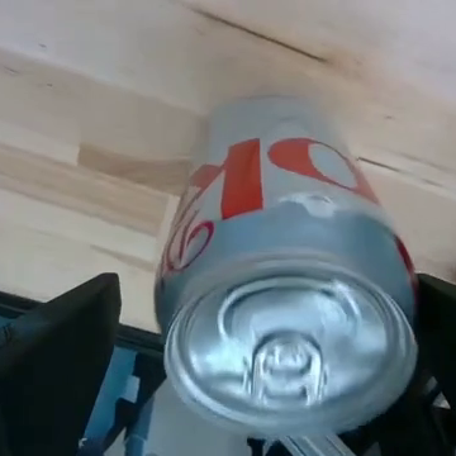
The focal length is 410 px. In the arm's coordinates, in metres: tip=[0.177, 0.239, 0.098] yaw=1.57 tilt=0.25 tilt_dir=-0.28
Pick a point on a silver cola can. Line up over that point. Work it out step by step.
Silver cola can: at (289, 298)
Spot straight below the gripper: (273, 294)
Offset right in the picture ≈ 0.003 m
Offset up in the picture ≈ 0.013 m
Picture right, in the arm's axes = (cos(yaw), sin(yaw)) = (cos(1.57), sin(1.57)) = (0.001, 1.000)
Picture up, in the arm's axes = (-sin(yaw), cos(yaw)) = (-1.000, 0.001)
Move = offset right * picture right + offset up * picture up = 0.003 * (0.001, 1.000) + 0.013 * (-1.000, 0.001) = (-0.013, 0.003) m
New position = tip + move = (0.177, 0.239) + (-0.013, 0.003) = (0.164, 0.242) m
Distance to move = sqrt((-0.013)^2 + 0.003^2) = 0.013 m
Lined up to begin with (within 0.02 m)? 0.013 < 0.02, so yes
